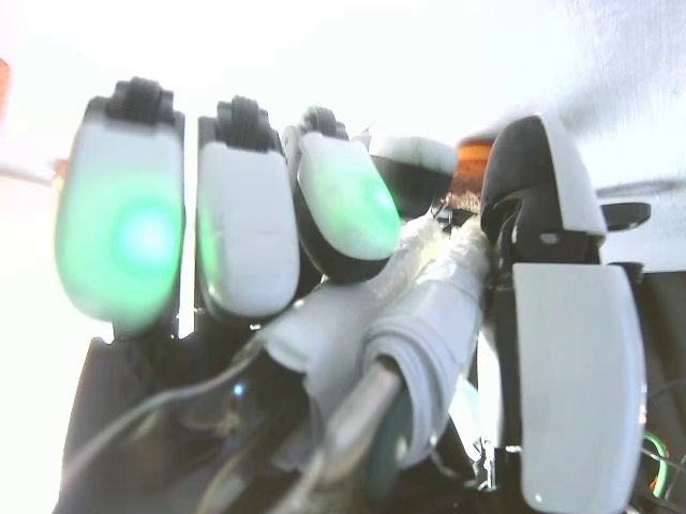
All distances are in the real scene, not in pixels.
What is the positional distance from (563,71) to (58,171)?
335mm

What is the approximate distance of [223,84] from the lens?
156 millimetres

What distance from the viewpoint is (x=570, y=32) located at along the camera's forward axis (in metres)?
0.11

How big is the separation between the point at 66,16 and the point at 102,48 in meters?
0.02

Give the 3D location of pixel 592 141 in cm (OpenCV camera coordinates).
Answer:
(13.4, -7.3, 17.8)

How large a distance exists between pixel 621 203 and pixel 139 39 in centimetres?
29.7

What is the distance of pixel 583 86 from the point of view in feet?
0.46

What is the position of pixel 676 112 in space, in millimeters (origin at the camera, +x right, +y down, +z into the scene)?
(156, -77, 149)

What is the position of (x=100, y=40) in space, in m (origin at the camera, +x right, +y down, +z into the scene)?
(-0.101, -0.098, 0.133)

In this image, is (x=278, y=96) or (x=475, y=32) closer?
(x=475, y=32)

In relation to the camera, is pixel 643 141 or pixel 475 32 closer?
pixel 475 32

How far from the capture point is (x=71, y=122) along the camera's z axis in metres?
0.19

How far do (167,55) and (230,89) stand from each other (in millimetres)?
29

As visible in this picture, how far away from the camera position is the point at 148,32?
0.13 metres

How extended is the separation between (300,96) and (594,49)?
0.399 ft

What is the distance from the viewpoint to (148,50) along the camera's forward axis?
0.14m

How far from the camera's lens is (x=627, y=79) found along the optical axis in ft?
0.44

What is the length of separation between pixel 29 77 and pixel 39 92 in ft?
0.04

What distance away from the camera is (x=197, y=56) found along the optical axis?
0.14 meters

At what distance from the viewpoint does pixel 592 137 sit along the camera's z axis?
174 millimetres
